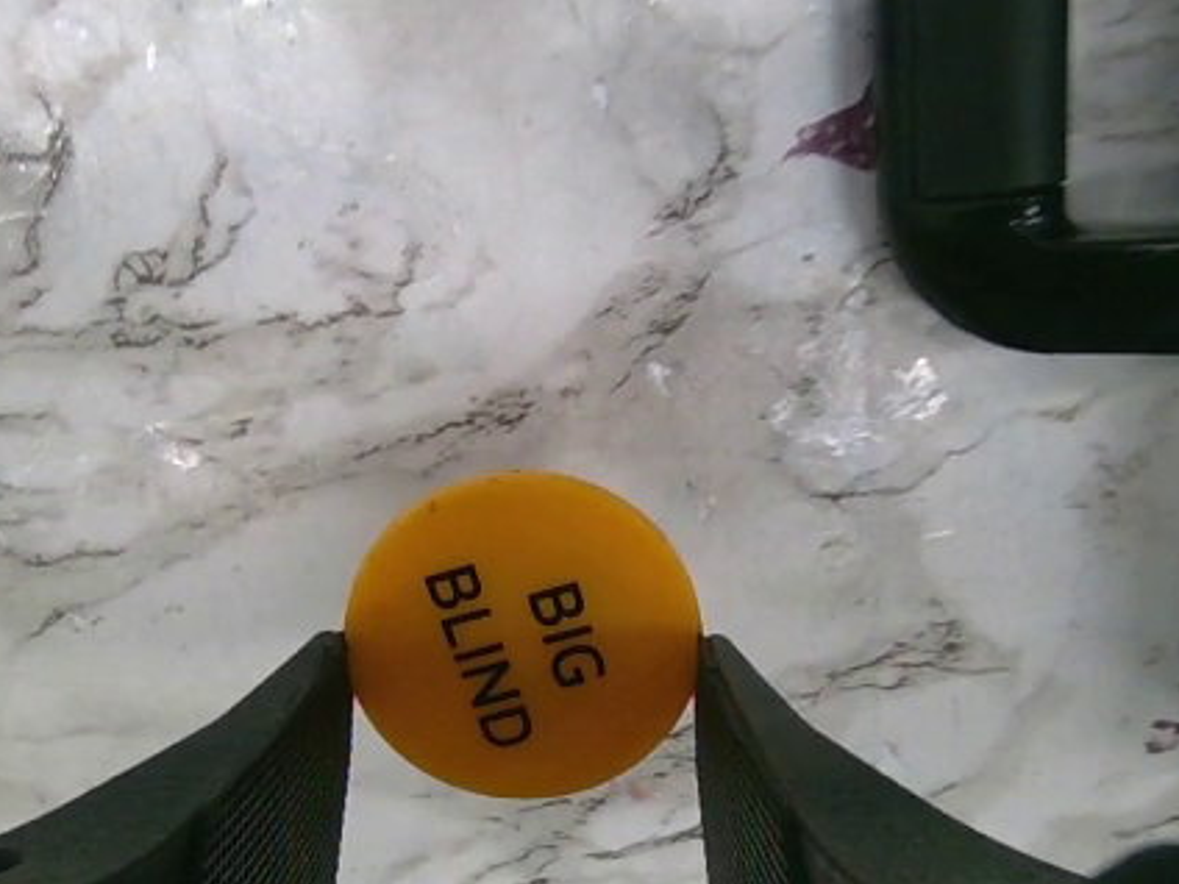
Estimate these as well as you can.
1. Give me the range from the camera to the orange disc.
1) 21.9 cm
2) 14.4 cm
2
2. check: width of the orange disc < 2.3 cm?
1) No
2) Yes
1
